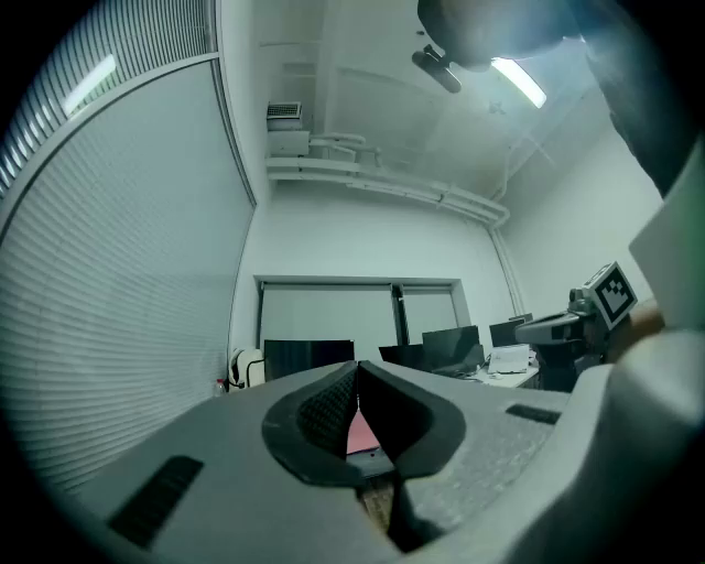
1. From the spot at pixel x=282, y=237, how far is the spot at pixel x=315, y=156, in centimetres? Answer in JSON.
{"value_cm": 106.2}
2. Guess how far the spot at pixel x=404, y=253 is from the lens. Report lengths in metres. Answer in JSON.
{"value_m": 1.769}
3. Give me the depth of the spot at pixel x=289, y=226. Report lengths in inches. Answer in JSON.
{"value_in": 64.3}
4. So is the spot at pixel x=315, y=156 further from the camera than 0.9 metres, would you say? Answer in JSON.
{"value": true}
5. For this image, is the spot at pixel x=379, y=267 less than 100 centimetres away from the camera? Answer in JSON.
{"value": false}
